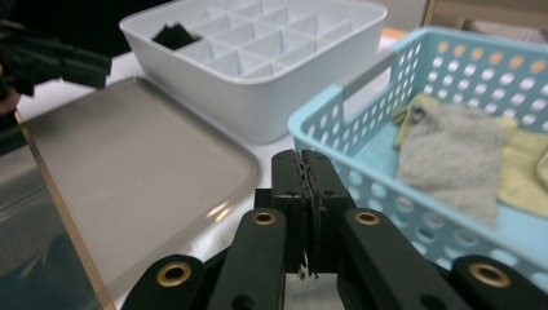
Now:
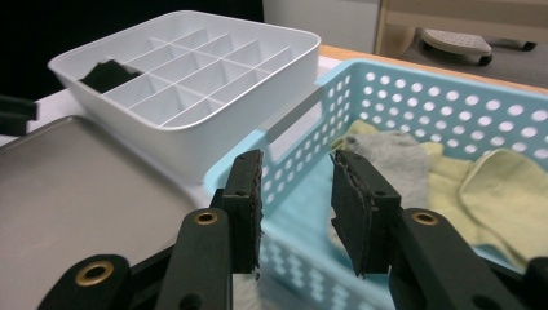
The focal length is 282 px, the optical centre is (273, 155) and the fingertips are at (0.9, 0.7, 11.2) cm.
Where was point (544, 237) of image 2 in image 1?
out of view
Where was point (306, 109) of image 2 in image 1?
[379, 72]
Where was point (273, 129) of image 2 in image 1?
[349, 87]
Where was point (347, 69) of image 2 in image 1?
[420, 36]
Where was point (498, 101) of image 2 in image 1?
out of view
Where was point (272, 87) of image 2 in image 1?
[338, 52]
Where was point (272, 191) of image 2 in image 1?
[339, 149]
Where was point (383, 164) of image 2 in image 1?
[453, 133]
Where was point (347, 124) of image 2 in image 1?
[409, 97]
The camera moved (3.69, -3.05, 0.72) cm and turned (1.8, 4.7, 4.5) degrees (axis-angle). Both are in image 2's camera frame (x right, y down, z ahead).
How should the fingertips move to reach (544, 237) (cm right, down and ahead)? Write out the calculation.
In image 1: out of view, so can't triangulate
Estimated depth ≈ 20.2 cm
Right of the camera ≈ 19.6 cm
Down from the camera ≈ 5.9 cm
Offset = (right, down, depth) - fingertips = (19.6, 5.9, 20.2) - (0.9, 0.7, 11.2) = (18.7, 5.2, 9.0) cm
Between the fingers? no
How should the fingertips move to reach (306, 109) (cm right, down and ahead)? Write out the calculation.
In image 1: (379, 72)
Lens distortion: small
Corrected for the turn = (379, 72) rotated by (-1.8, -4.7, -4.5) degrees = (346, 77)
Shift in x = 346 - 306 = 40 px
Pixels from centre = 346 - 273 = 73 px
Depth = (focal length * move right - pixels from centre * move ahead) / shift = (282 * 3.69 - 73 * 0.72) / 40 = (1040.58 - 52.56) / 40 = 988.02 / 40 = 24.7 cm
Right of the camera = (x - centre x) * depth / focal length = (306 - 273) * 24.7 / 282 = 2.9 cm
Down from the camera = (y - centre y) * depth / focal length = (109 - 155) * 24.7 / 282 = -4.0 cm
Offset = (right, down, depth) - fingertips = (2.9, -4.0, 24.7) - (0.9, 0.7, 11.2) = (2.0, -4.7, 13.5) cm
Between the fingers? no
